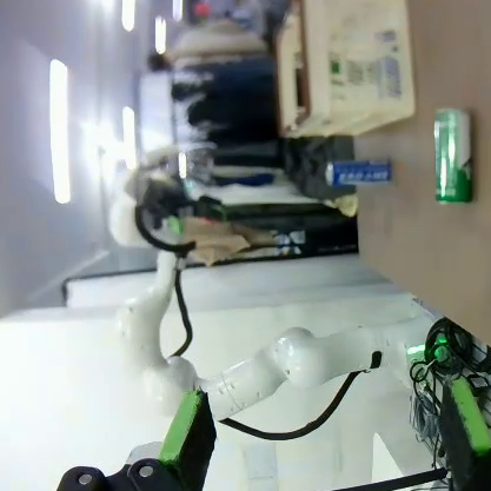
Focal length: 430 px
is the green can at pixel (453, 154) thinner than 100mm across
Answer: Yes
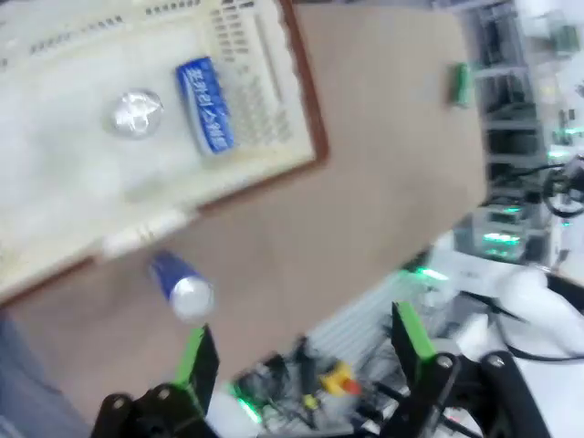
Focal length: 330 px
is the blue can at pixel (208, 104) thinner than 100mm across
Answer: Yes
